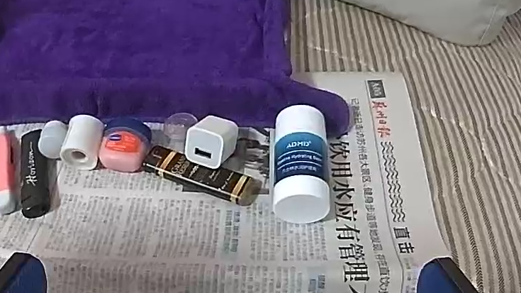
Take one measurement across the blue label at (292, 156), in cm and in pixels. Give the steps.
Real size ≈ 3.2 cm
Edge pixels: (275, 156), (325, 156)
Size in pixels = 325 - 275 = 50 px
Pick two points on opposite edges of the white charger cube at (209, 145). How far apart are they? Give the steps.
Real size ≈ 3.5 cm
Edge pixels: (204, 166), (217, 116)
Size in pixels = √((217 - 204)² + (166 - 116)²) = 52 px
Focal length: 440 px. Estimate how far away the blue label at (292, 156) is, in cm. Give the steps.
Distance = focal length × real size / size in pixels = 440 × 3.2 / 50 = 28.2 cm
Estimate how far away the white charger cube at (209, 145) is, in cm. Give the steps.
Distance = focal length × real size / size in pixels = 440 × 3.5 / 52 = 29.6 cm
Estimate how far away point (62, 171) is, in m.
0.32
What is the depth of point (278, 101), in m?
0.32
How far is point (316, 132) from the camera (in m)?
0.29
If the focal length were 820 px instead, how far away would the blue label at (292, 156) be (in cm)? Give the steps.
Distance = focal length × real size / size in pixels = 820 × 3.2 / 50 = 52.5 cm
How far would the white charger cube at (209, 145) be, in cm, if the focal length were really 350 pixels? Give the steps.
Distance = focal length × real size / size in pixels = 350 × 3.5 / 52 = 23.6 cm
